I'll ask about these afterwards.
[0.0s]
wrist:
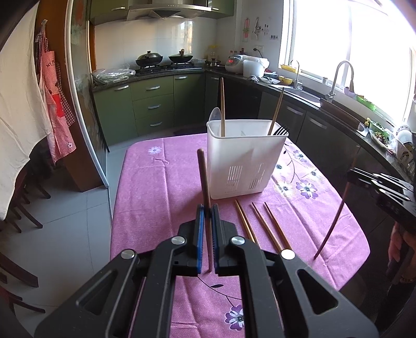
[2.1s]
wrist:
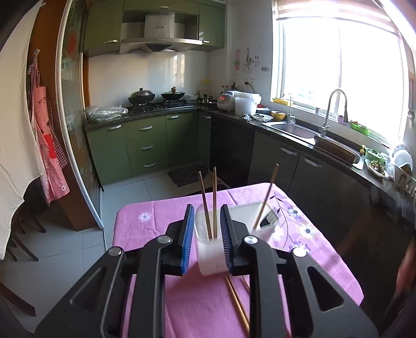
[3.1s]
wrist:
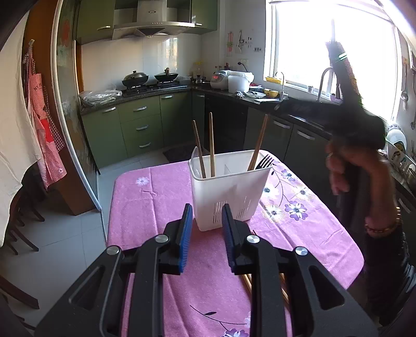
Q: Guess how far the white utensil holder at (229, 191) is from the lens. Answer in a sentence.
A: The distance from the camera to the white utensil holder at (229, 191) is 0.27 metres.
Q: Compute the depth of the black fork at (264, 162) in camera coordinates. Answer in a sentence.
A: The distance between the lens and the black fork at (264, 162) is 0.29 metres.
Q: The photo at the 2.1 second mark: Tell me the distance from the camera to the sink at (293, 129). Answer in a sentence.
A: From the lens, the sink at (293, 129) is about 1.20 metres away.
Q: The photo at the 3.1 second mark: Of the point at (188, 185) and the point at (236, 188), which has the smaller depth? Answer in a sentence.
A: When the point at (188, 185) and the point at (236, 188) are compared by distance to the camera, the closer is the point at (236, 188).
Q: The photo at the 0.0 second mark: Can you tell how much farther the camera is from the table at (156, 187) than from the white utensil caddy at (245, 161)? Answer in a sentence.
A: The range offset of the table at (156, 187) beyond the white utensil caddy at (245, 161) is 0.09 metres.
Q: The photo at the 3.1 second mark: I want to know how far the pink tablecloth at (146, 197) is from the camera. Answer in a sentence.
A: The z-distance from the camera to the pink tablecloth at (146, 197) is 0.42 metres.
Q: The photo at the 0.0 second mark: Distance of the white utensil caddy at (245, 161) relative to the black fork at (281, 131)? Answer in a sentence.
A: Measured in 3D, the distance from the black fork at (281, 131) to the white utensil caddy at (245, 161) is 0.10 metres.
